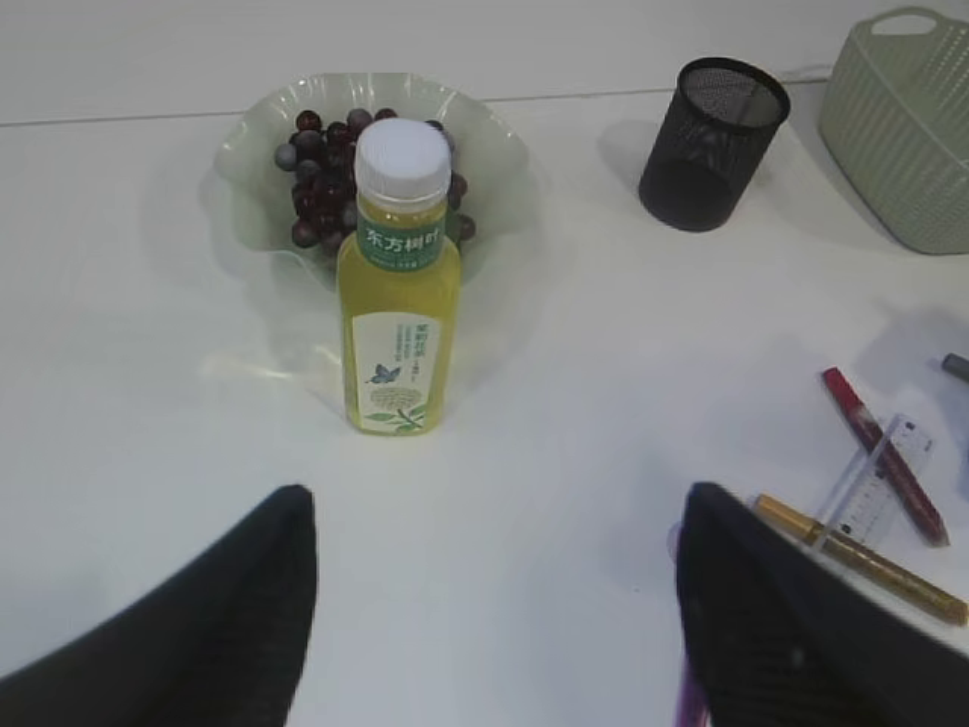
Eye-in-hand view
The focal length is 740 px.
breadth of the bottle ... 2.3 inches.
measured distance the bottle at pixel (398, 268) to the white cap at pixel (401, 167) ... 2.2 inches.
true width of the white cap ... 1.5 inches.
